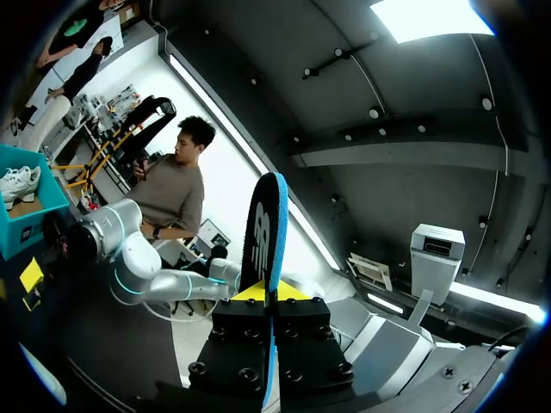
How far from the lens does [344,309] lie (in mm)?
504

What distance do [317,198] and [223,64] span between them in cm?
313.3

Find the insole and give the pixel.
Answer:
(268, 224)

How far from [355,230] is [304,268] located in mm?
1496

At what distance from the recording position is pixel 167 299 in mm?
382

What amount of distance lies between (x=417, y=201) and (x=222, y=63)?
3805 mm

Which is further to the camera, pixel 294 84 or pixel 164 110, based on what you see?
pixel 294 84

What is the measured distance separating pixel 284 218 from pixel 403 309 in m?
4.787

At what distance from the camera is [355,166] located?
8.757ft

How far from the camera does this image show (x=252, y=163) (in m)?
3.270

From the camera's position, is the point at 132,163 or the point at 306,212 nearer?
the point at 132,163

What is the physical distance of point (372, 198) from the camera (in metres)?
2.790

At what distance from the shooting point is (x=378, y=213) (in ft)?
9.544

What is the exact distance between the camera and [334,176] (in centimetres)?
324.5

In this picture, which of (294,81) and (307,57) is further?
(294,81)

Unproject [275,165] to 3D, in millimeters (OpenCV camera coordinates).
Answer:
(16, -786, 3099)

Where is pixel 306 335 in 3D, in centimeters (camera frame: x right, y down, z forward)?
(1.4, 5.6, 6.8)

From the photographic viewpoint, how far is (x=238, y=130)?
2.700m
